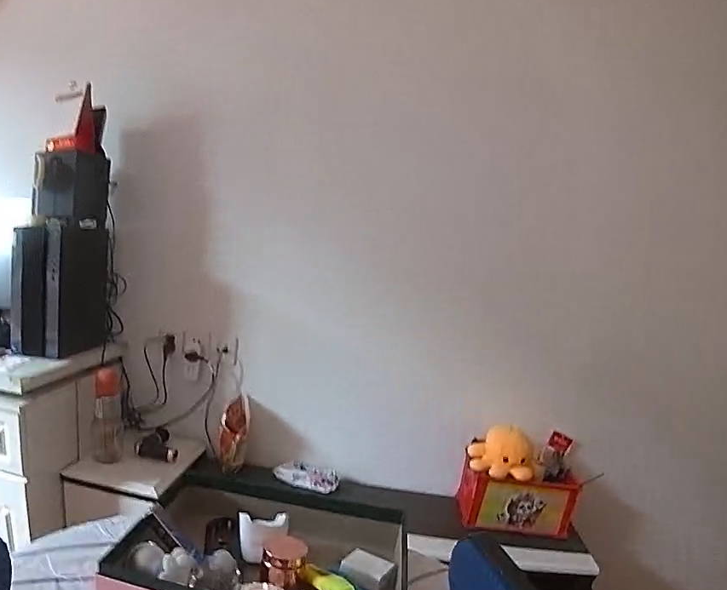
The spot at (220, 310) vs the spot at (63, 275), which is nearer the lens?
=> the spot at (63, 275)
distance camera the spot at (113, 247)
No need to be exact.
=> 5 feet
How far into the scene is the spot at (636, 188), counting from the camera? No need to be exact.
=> 5 feet
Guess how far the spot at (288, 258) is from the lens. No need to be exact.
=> 5 feet
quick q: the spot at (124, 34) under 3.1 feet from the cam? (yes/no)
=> no
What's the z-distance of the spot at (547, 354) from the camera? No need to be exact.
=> 5 feet
